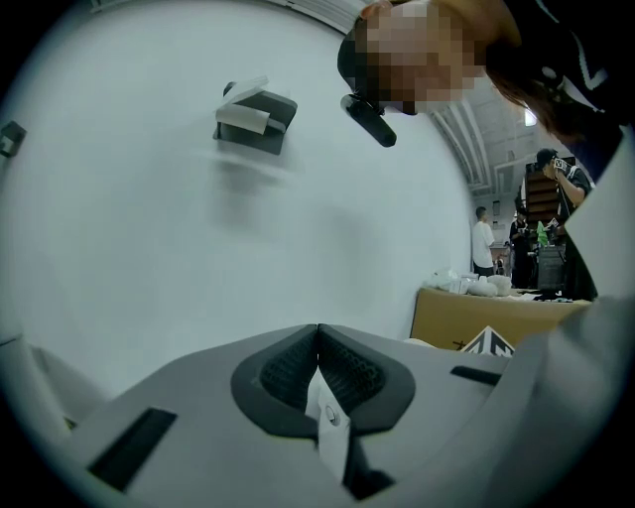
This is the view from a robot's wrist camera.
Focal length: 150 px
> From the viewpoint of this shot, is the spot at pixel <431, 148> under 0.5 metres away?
no
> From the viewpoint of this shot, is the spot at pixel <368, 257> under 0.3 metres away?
no
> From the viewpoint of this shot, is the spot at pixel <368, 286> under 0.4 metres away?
no
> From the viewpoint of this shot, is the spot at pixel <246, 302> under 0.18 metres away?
no
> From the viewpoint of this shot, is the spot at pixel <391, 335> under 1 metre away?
yes
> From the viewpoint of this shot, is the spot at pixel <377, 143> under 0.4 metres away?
no
